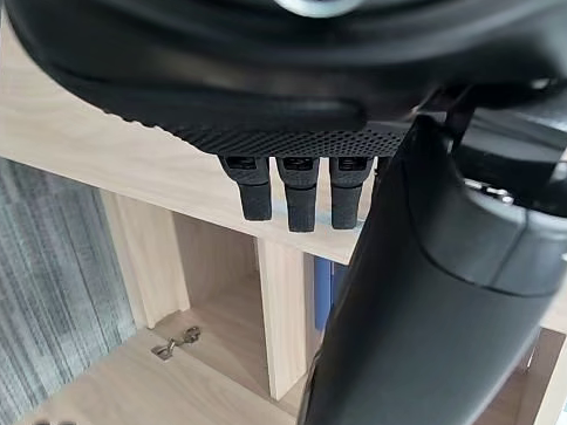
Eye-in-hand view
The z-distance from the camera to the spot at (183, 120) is 7cm.
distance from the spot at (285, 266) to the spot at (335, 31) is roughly 52cm
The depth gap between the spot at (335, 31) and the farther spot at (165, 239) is 79cm.
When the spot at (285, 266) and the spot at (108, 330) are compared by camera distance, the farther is the spot at (108, 330).
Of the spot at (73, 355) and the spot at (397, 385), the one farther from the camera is the spot at (73, 355).
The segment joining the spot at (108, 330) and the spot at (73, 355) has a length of 7cm.
